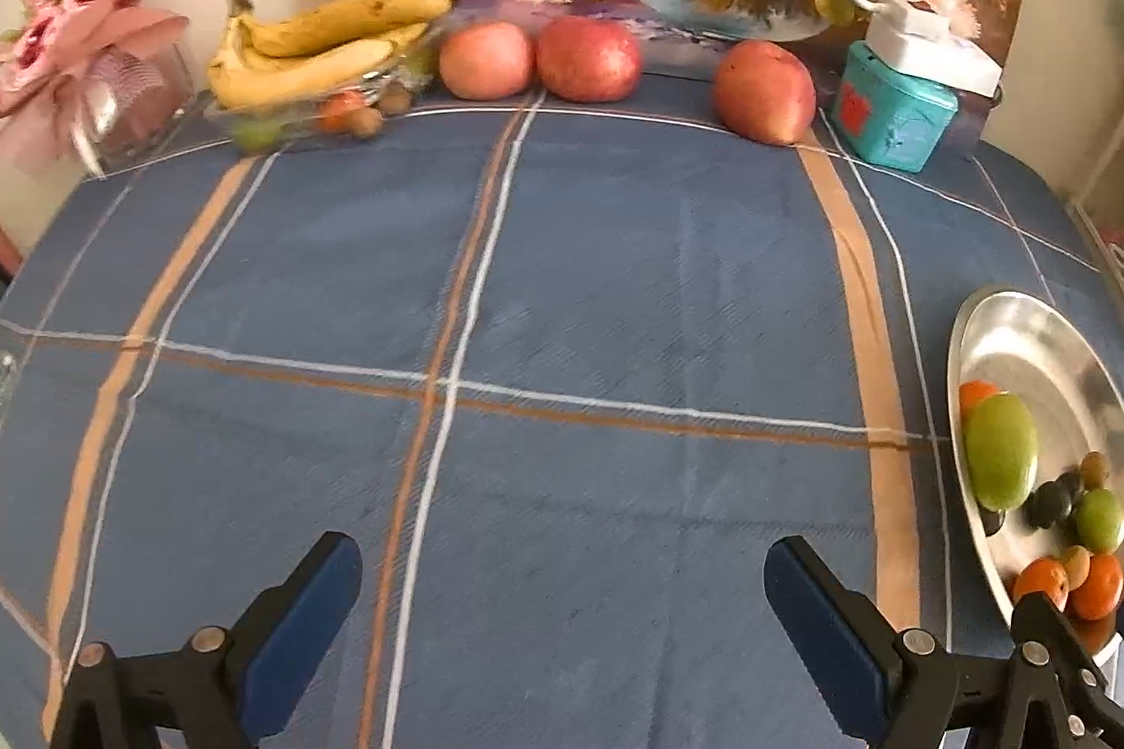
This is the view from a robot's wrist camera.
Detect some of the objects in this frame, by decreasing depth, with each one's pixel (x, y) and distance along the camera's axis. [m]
green lime: [252, 136]; 0.295 m
red pomegranate: [490, 60]; 0.291 m
clear glass bowl: [294, 124]; 0.289 m
red pomegranate: [579, 59]; 0.283 m
yellow banana: [402, 37]; 0.283 m
orange tomato: [334, 115]; 0.279 m
red pomegranate: [762, 92]; 0.258 m
yellow banana: [234, 83]; 0.258 m
teal plastic container: [889, 118]; 0.255 m

